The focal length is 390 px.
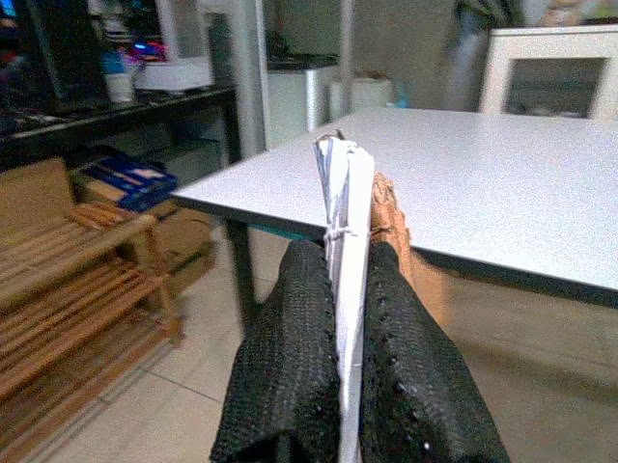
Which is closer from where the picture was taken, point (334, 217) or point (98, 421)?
point (334, 217)

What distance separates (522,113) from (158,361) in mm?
1351

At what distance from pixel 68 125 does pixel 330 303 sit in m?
1.21

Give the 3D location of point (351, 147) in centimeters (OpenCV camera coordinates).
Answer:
(1.1, -1.9, 9.4)

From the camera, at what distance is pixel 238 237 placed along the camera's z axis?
22.66 inches

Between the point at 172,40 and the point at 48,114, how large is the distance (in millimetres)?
478

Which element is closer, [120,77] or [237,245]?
[237,245]

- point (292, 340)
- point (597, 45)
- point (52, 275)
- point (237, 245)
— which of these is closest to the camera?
point (292, 340)

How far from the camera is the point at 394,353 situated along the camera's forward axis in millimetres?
59

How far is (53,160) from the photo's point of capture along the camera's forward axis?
1.06m

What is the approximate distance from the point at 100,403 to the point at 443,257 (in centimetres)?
103.7

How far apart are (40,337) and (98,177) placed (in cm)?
52.0

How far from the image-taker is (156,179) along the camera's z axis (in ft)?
4.16

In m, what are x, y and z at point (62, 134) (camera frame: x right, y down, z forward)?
(-0.655, -0.249, 1.043)

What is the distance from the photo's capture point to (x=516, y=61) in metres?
1.17

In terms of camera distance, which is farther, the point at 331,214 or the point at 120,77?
the point at 120,77

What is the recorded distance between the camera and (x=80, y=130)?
1085 mm

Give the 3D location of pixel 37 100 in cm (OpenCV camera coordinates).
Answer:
(-72.0, -33.9, 104.1)

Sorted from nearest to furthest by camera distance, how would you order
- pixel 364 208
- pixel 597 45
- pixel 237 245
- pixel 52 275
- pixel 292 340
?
pixel 292 340, pixel 364 208, pixel 237 245, pixel 52 275, pixel 597 45

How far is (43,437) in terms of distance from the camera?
0.93m

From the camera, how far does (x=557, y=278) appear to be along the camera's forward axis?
330mm

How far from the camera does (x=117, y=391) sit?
106.7 cm

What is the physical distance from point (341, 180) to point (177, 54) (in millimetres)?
1436
